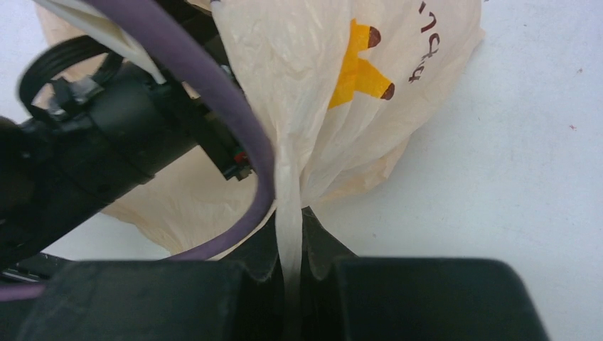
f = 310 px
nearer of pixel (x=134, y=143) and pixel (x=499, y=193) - pixel (x=134, y=143)
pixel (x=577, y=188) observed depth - 268 millimetres
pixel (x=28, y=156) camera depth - 130 millimetres
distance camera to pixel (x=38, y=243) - 152 millimetres
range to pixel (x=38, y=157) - 134 millimetres
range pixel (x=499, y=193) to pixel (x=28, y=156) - 330 millimetres
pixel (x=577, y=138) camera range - 272 millimetres
